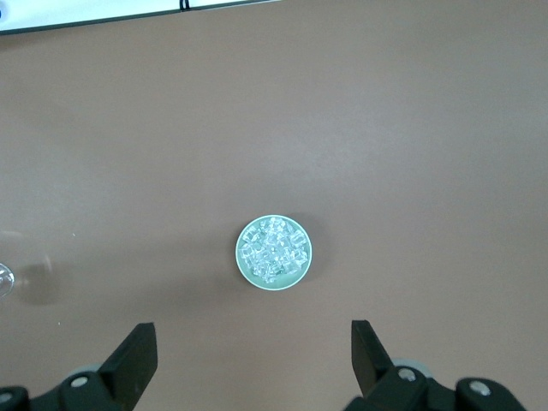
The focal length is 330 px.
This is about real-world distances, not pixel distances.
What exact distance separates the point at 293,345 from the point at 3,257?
0.60 meters

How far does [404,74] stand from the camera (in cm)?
61.4

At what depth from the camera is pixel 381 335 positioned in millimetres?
642

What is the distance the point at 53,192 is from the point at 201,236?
0.991ft

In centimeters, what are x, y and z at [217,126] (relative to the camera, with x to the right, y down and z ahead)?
(-11.1, -15.2, 62.6)

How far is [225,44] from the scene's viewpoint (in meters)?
0.62

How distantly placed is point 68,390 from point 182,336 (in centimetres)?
59.8

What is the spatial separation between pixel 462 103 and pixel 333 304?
452 mm

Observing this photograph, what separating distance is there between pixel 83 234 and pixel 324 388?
56.2 centimetres

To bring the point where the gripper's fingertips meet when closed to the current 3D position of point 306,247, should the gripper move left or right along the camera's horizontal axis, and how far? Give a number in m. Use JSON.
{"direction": "right", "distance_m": 0.066}

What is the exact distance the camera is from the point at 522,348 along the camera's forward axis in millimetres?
638

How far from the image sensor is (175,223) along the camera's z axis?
637 mm

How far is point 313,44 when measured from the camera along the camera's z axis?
614 millimetres

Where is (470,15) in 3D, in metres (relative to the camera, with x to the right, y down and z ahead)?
(0.359, -0.352, 0.605)

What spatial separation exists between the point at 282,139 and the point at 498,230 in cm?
44.7

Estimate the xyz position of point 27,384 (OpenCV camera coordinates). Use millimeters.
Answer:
(-499, 358, 661)

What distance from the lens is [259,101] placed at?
2.039 feet

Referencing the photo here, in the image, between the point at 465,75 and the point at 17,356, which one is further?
the point at 17,356

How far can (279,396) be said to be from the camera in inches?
25.71

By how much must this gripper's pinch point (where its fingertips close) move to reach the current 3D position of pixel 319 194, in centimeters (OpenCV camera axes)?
(9.4, -8.3, 46.5)

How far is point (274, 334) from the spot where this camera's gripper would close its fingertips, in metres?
0.52

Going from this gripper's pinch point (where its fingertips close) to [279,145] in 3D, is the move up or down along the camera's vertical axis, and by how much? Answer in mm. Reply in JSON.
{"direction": "up", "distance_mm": 175}

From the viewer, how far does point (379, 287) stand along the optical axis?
0.64 m
